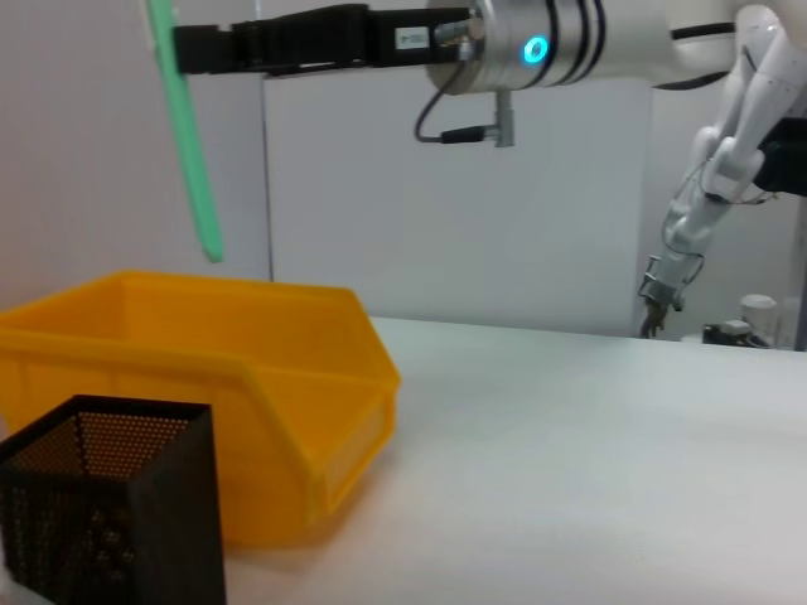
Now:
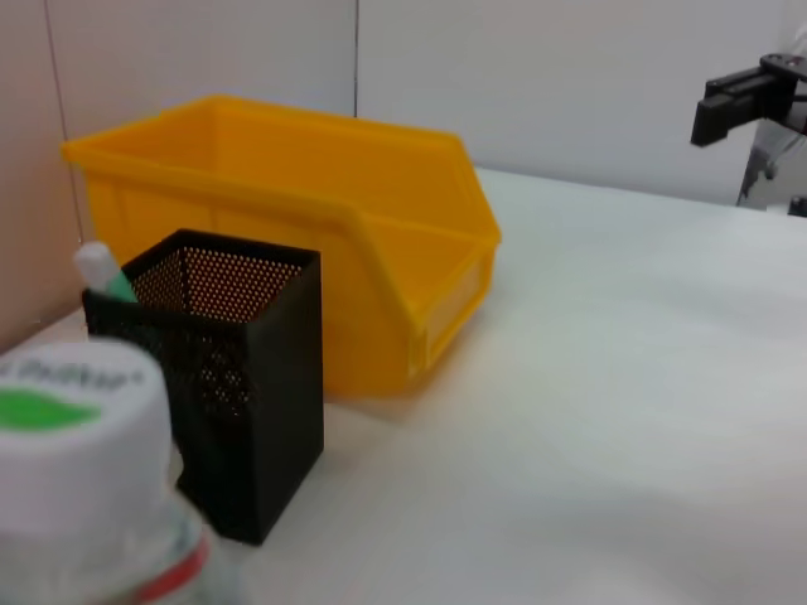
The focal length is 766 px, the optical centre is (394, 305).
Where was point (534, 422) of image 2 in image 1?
[438, 561]
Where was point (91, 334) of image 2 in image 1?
out of view
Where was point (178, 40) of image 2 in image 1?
[90, 220]
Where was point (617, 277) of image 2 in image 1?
[520, 412]
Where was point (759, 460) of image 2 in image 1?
[654, 579]
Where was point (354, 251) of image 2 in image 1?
[248, 403]
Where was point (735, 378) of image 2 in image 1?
[631, 501]
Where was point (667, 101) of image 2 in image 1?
[555, 247]
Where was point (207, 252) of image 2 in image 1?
[102, 415]
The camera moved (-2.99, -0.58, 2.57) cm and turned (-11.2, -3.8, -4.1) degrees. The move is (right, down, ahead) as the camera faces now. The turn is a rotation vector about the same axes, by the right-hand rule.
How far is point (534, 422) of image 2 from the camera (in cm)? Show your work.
In image 1: (438, 561)
Lens distortion: small
Without the rotation = (438, 561) rotated by (11.2, 3.8, 4.1) degrees = (474, 408)
Shift in x = 474 − 534 = -60 px
Pixels from centre = 474 − 394 = 80 px
Depth = (focal length × move right − pixels from centre × move ahead) ÷ shift = (766 × (-2.99) − 80 × 2.57) ÷ (-60) = (-2290.34 − 205.6) ÷ (-60) = -2495.94 ÷ (-60) = 41.6 cm
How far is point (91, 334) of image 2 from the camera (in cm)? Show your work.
In image 1: out of view, so can't triangulate
Depth by eye ≈ 30.7 cm
